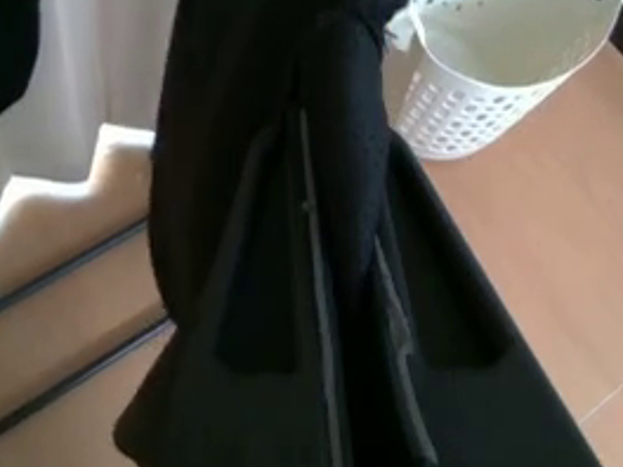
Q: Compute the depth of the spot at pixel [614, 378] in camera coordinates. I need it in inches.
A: Around 54.5 inches.
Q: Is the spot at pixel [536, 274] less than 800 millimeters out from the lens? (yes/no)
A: No
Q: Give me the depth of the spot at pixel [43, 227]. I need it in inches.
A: I'd say 49.5 inches.
